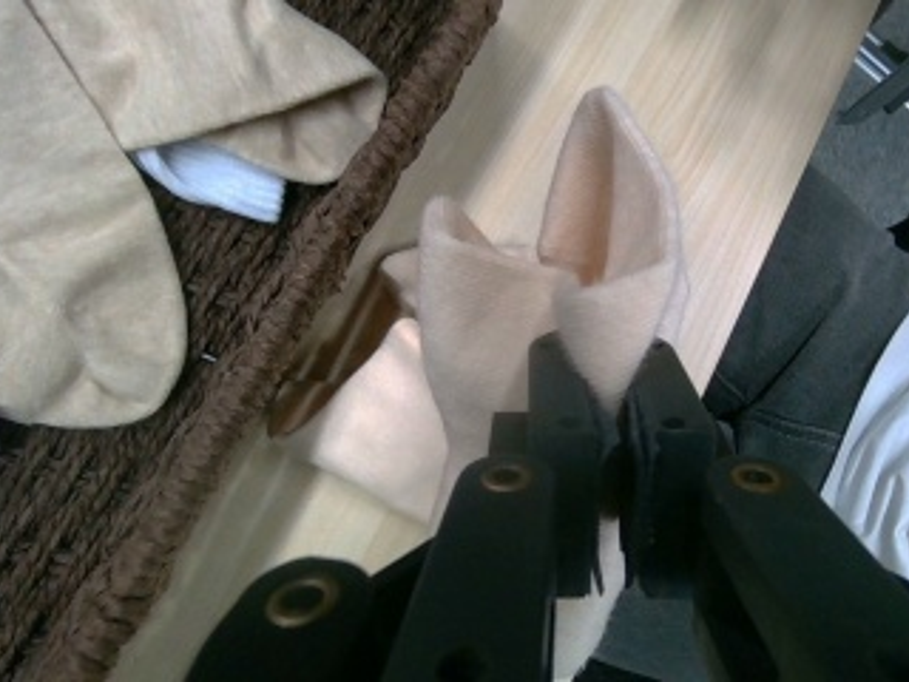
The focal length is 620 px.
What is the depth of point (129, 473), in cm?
21.0
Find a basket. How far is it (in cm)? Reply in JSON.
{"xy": [302, 314], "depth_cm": 13.4}
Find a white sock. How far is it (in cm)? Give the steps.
Location: (211, 177)
Opposite edges: (201, 205), (218, 145)
Size in the image = sqrt((218 - 201)^2 + (205 - 145)^2) = 62 px
Real size ≈ 2.2 cm
Depth = focal length * real size / size in the image = 620 * 2.2 / 62 = 22.0 cm
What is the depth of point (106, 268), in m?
0.202
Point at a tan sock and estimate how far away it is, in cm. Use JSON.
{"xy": [78, 242], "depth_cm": 19.9}
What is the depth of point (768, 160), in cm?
32.0
